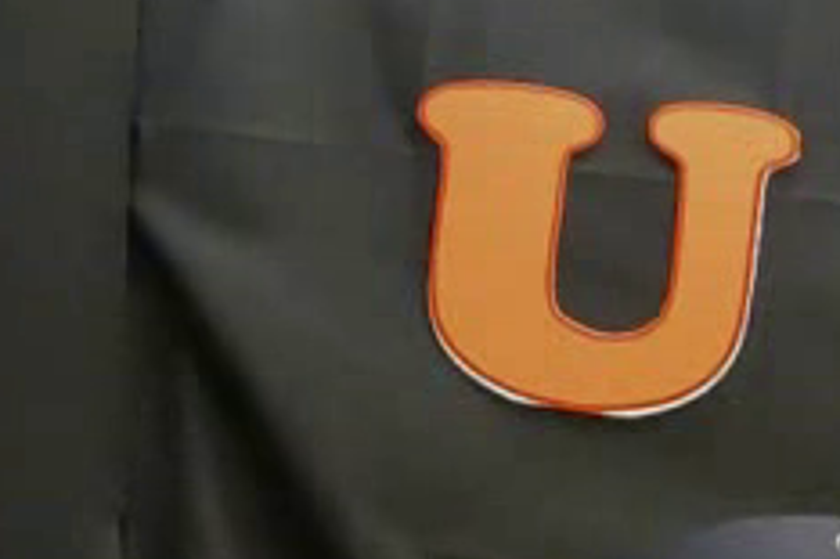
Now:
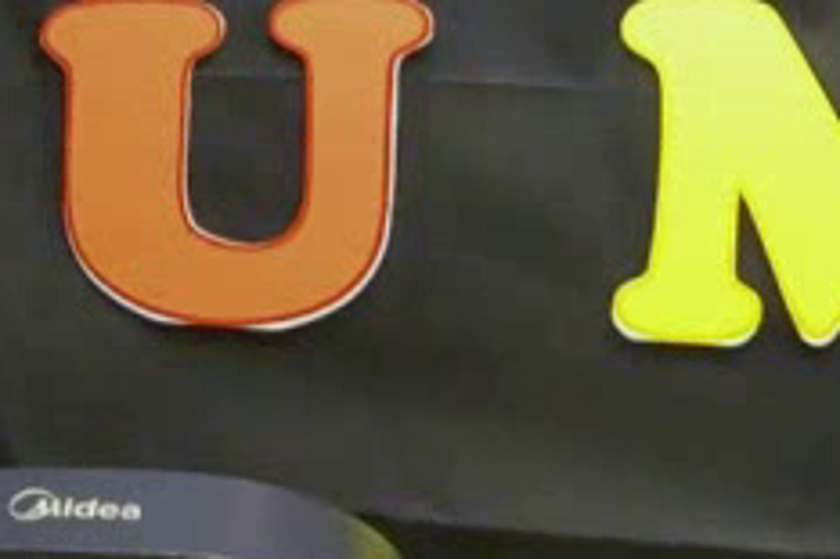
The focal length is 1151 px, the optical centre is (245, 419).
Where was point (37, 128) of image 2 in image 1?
[407, 199]
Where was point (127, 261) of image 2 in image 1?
[489, 339]
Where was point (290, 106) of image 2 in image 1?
[662, 207]
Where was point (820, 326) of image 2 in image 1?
out of view
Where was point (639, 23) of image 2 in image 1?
out of view
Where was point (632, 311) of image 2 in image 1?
out of view
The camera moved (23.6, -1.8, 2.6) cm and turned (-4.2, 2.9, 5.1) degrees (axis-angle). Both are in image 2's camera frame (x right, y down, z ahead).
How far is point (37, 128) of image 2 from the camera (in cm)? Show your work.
In image 1: (407, 199)
Lens distortion: too large to triangulate
Depth by eye ≈ 90.9 cm
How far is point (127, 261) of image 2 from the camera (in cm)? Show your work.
In image 1: (489, 339)
Lens distortion: too large to triangulate
Depth by eye ≈ 91.1 cm
